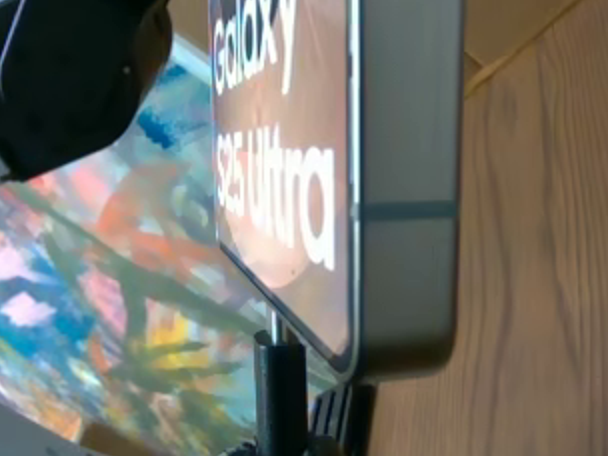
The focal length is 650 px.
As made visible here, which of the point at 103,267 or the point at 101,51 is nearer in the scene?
the point at 101,51

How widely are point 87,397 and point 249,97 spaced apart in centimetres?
157.7

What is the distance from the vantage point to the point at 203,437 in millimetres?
1521

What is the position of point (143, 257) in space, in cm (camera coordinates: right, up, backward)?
(-28.3, -5.1, -112.1)

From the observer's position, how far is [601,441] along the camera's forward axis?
35.6 cm

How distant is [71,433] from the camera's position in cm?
166.0

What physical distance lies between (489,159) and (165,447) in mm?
1249

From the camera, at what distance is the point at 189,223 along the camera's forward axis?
1.04 metres

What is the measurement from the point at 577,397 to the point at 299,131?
379 mm

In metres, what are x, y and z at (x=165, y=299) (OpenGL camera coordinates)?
(-0.260, -0.132, -1.191)

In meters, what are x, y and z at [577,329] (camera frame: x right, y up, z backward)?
(0.172, -0.064, -0.419)

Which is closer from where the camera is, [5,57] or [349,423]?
[5,57]

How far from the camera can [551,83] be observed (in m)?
0.63

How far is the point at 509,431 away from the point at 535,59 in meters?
0.42

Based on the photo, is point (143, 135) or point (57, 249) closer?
point (143, 135)

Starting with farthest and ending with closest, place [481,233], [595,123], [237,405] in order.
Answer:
[237,405] → [481,233] → [595,123]

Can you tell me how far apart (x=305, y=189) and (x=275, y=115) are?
0.048ft

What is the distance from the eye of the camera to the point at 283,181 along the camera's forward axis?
6.9cm

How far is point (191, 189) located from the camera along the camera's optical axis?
3.248ft

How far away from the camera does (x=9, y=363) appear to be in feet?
4.86

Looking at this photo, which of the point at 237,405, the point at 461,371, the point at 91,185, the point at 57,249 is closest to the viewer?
the point at 461,371

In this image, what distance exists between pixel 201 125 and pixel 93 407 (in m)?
0.94

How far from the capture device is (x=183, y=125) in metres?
0.91
